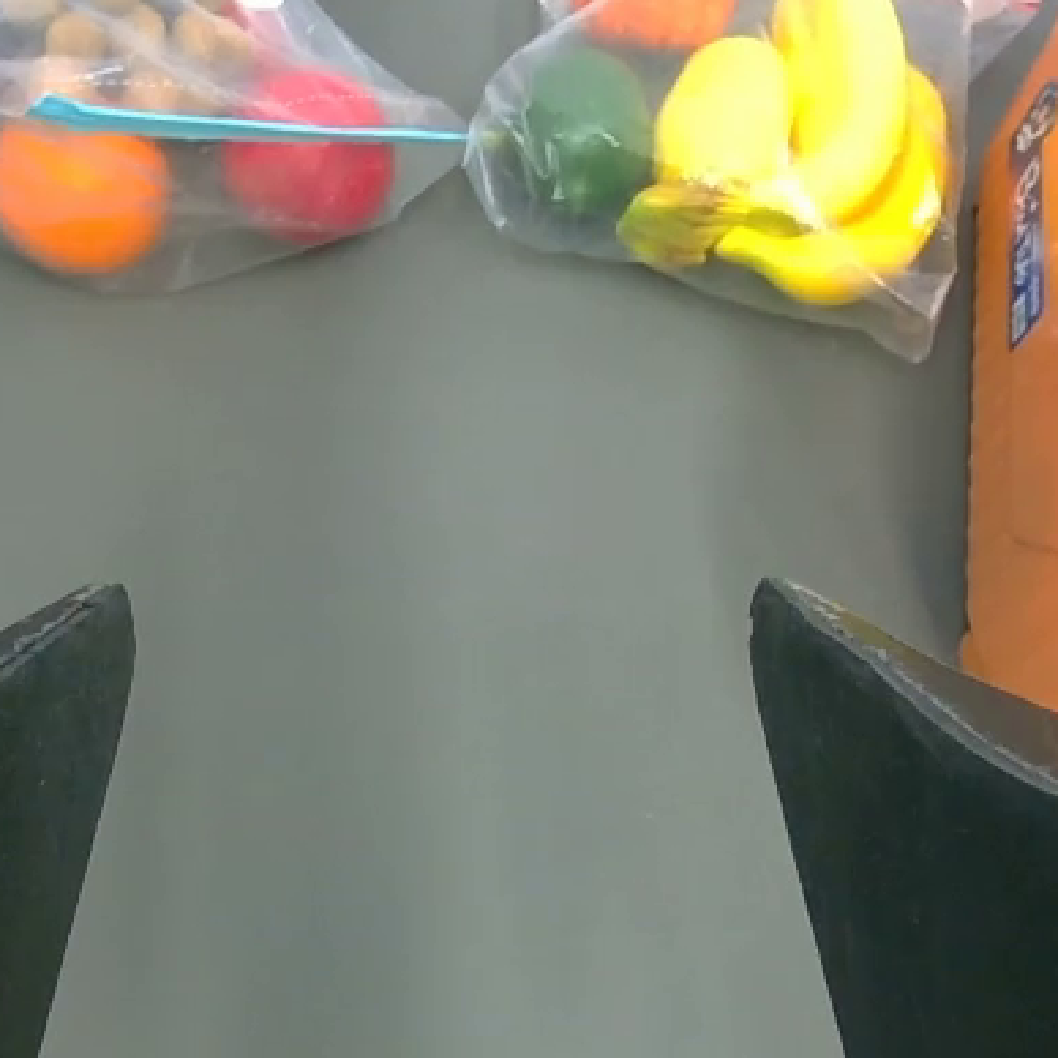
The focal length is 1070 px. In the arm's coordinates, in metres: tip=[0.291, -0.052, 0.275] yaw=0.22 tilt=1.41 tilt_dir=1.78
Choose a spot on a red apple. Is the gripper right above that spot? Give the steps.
Red apple: pixel (309, 156)
Going straight down, the gripper lands at: (400, 905)
Offset right in the image ≈ -0.046 m
Offset up in the image ≈ 0.280 m
Image right, in the arm's axes = (cos(yaw), sin(yaw)) = (cos(0.22), sin(0.22)) = (0.976, 0.218)
Image up, in the arm's axes = (-sin(yaw), cos(yaw)) = (-0.218, 0.976)
Move = offset right × image right + offset up × image up = -0.046 × (0.976, 0.218) + 0.280 × (-0.218, 0.976) = (-0.106, 0.263) m
Target = tip + move = (0.291, -0.052) + (-0.106, 0.263) = (0.185, 0.211) m
Distance to move = √((-0.106)² + 0.263²) = 0.284 m
Lined up (within 0.02 m)? 0.284 ≥ 0.02, so no
